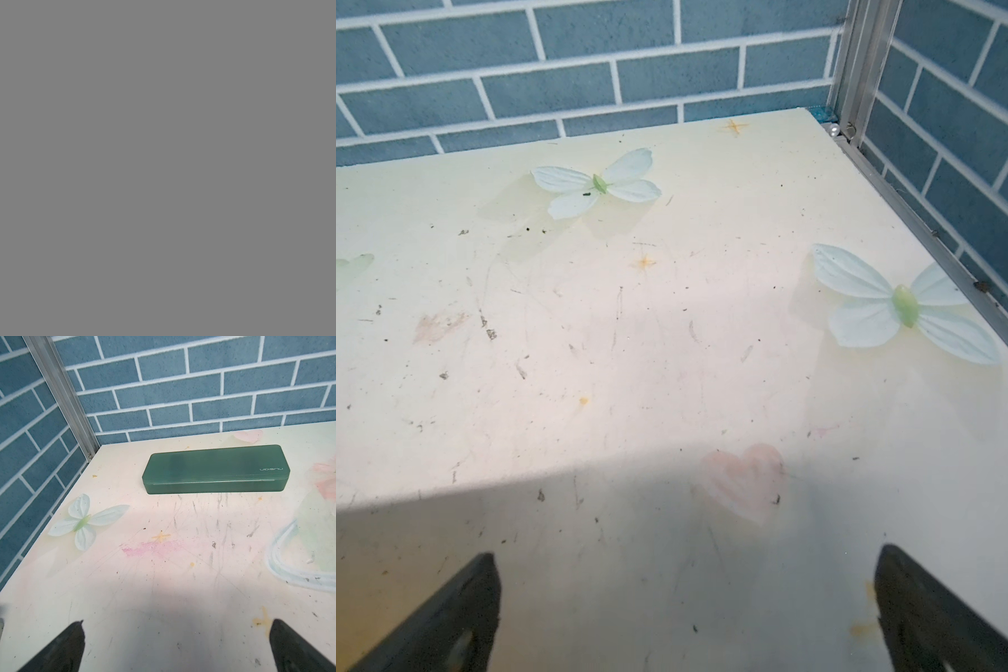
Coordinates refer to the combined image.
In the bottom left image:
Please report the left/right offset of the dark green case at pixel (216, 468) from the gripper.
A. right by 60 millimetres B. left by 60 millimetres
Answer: A.
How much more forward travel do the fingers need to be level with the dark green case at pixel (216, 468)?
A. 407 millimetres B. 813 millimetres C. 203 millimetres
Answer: C.
